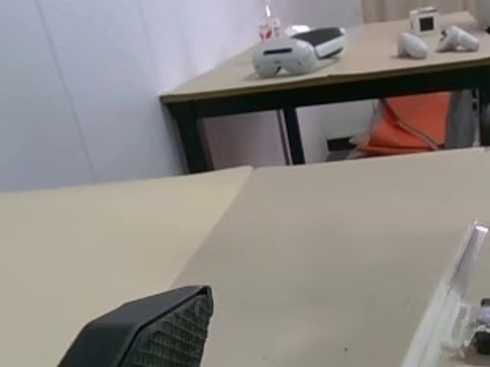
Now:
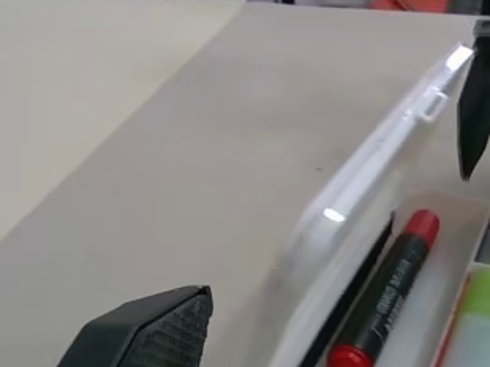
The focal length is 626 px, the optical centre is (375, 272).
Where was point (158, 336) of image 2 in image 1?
on the gripper
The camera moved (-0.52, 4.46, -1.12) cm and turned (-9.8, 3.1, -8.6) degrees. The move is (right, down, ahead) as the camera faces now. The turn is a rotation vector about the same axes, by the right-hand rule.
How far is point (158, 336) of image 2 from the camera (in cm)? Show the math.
Match in image 1: it moves with the camera, so can't triangulate
Estimated depth ~ 8.0 cm
